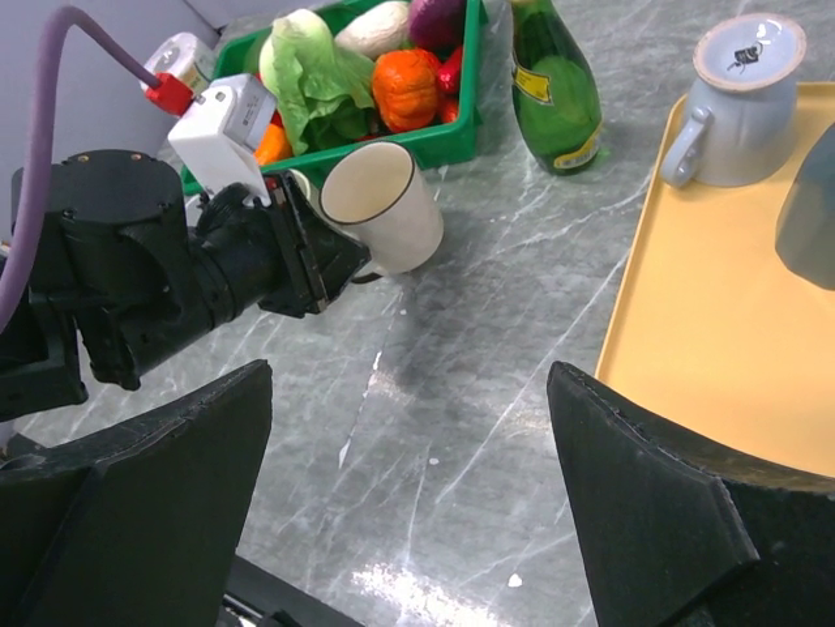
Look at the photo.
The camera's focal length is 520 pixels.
Give the vector from the gripper fingertips to the mug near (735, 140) in millimeters, in the camera frame with x right, y down, z forward. -> [229, -142, 220]
